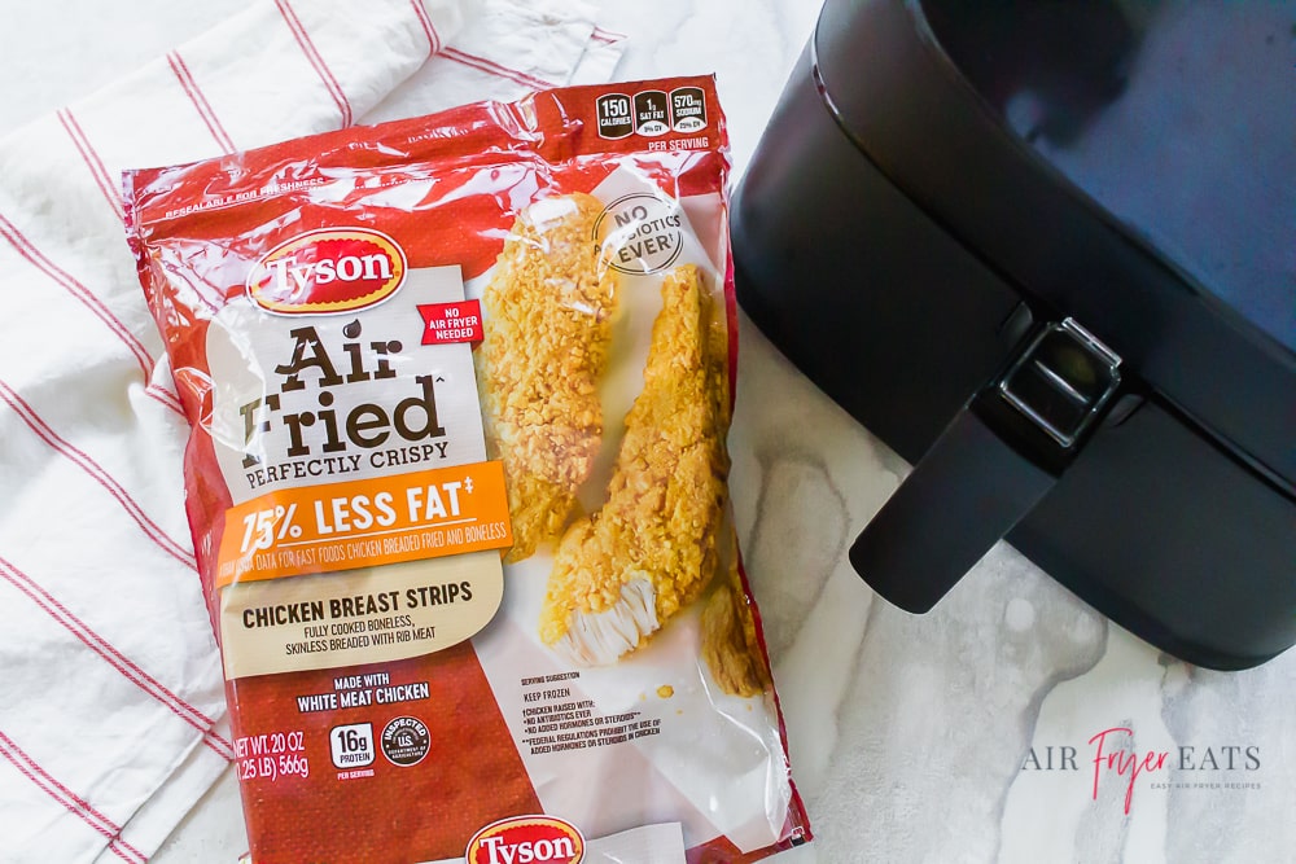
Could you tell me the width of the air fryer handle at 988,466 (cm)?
about 4.2 centimeters
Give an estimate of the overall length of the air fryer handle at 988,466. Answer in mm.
about 120 millimeters
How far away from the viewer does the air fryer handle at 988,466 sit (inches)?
about 21.3 inches
